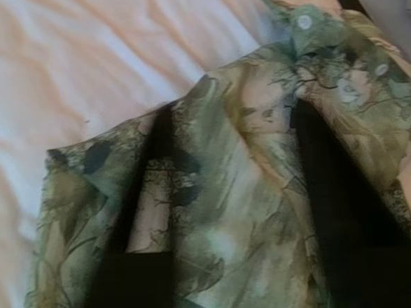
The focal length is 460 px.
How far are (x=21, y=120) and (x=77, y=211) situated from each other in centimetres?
8.6

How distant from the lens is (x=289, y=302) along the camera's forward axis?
31.4 centimetres

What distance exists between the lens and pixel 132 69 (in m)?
0.396

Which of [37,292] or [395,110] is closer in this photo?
[37,292]

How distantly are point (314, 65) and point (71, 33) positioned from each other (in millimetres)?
210

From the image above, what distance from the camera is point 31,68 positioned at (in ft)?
1.189

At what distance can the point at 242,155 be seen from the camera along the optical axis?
33.0 centimetres

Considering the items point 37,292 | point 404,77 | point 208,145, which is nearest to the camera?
point 37,292

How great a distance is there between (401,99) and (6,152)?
1.118 ft

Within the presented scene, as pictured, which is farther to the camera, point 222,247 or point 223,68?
point 223,68

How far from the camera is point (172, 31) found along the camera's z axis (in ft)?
1.401

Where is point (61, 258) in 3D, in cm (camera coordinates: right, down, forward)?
(-10.0, 7.2, 31.5)

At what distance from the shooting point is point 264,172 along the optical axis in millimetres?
333

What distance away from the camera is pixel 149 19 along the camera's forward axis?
1.385 ft

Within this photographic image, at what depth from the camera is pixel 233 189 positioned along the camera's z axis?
32.8 centimetres

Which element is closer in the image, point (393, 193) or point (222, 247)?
point (222, 247)

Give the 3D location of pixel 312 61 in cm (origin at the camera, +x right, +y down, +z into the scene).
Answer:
(8.9, -7.7, 37.8)

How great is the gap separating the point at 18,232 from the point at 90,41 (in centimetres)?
17.4

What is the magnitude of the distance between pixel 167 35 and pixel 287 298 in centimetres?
25.5

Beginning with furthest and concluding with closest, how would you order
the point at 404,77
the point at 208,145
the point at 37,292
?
the point at 404,77 > the point at 208,145 > the point at 37,292

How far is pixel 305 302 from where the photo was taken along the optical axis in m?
0.354

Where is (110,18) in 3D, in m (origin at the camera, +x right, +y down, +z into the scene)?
(-0.087, -0.124, 0.407)
